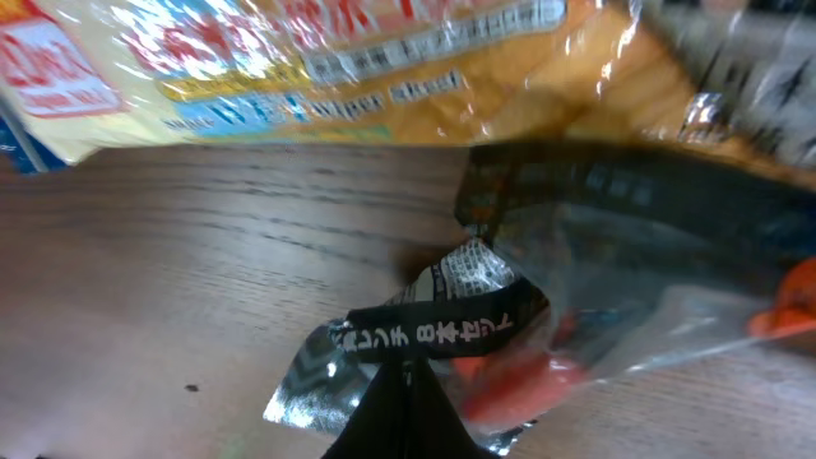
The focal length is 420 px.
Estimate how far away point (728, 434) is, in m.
0.111
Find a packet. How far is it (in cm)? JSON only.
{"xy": [670, 269], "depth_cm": 6.5}
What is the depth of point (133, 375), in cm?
23.6
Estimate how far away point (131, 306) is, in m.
0.194
